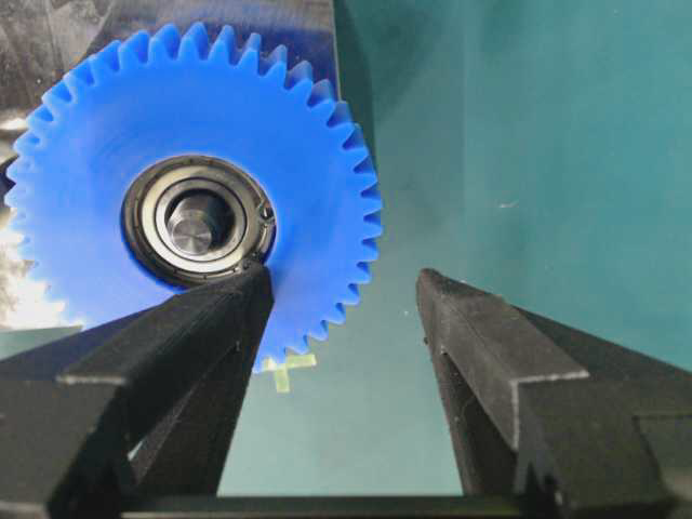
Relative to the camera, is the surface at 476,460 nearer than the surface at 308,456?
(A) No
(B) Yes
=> (B)
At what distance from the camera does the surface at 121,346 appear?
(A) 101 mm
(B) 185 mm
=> (A)
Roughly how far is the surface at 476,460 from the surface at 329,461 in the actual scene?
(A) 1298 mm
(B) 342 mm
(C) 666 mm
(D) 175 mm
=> (D)
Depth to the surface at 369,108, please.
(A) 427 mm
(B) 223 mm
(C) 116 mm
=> (B)
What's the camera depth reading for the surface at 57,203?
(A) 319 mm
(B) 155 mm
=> (B)
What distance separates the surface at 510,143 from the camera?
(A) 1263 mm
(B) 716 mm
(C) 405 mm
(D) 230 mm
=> (D)
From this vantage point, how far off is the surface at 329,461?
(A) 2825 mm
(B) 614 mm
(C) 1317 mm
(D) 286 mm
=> (D)
